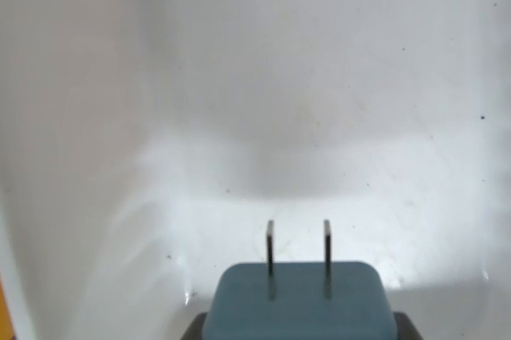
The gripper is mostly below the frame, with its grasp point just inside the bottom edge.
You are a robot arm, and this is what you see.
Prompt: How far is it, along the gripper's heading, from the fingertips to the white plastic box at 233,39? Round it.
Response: 7 centimeters

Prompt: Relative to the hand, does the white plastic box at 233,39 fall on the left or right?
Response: left

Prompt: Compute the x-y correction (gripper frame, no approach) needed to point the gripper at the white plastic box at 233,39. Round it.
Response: left 3 centimeters and up 6 centimeters

